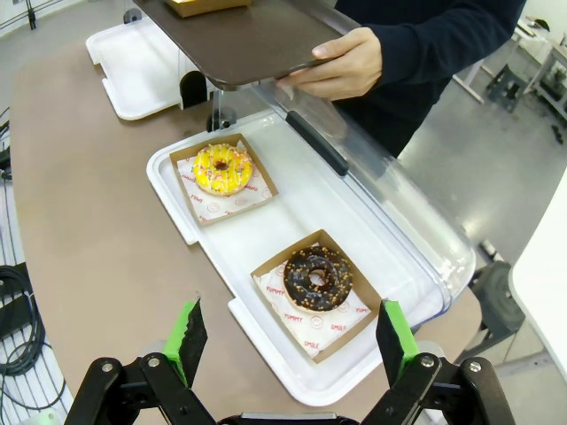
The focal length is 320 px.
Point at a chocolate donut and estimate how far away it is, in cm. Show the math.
Pixel: (320, 260)
Edges: (283, 278), (351, 278)
Apparent size = 351 - 283 = 68 px
Real size ~ 9.2 cm
Depth = focal length * real size / apparent size = 320 * 9.2 / 68 = 43.3 cm
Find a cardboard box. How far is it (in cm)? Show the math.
Pixel: (233, 139)
Edges: (183, 192), (260, 161)
Apparent size = sqrt((260 - 183)**2 + (192 - 161)**2) = 83 px
Real size ~ 13.4 cm
Depth = focal length * real size / apparent size = 320 * 13.4 / 83 = 51.7 cm
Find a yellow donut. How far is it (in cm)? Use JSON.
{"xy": [223, 168], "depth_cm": 49.9}
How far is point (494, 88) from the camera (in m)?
2.69
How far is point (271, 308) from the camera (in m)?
0.40
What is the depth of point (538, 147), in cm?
248.7
